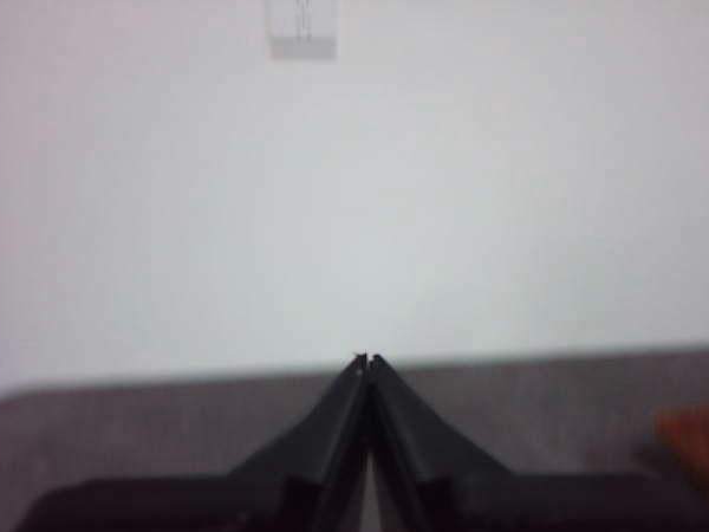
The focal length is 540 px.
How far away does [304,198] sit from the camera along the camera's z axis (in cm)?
80.6

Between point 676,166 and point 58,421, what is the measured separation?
98.3cm

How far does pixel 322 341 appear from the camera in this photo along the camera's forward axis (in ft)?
2.773

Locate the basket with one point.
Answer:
[703,448]

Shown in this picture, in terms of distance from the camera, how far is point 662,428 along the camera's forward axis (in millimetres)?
566

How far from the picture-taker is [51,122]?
75.3 cm

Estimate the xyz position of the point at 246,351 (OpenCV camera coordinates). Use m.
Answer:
(-0.167, 0.133, 0.837)

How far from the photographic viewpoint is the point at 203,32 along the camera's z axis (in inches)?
29.47

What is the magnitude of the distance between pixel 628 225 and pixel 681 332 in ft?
0.712

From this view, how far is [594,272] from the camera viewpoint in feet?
2.871

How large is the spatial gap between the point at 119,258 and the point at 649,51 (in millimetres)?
858

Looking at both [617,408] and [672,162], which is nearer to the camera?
[617,408]

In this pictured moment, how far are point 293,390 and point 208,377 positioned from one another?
142 mm

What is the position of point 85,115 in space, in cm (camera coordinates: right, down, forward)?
(-37.1, -20.9, 75.5)

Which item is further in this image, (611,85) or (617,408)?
(611,85)

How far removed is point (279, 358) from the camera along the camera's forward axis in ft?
2.768

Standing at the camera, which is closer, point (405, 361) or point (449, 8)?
point (449, 8)

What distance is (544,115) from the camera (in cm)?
82.0
